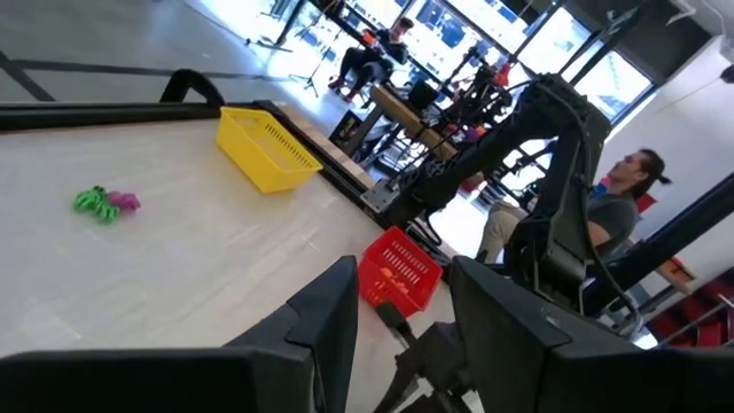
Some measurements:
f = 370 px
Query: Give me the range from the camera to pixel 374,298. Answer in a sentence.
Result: It's 0.53m away.
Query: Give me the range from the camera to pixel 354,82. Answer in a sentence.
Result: It's 3.84m away.
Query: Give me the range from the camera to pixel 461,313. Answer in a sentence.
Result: It's 0.10m away.
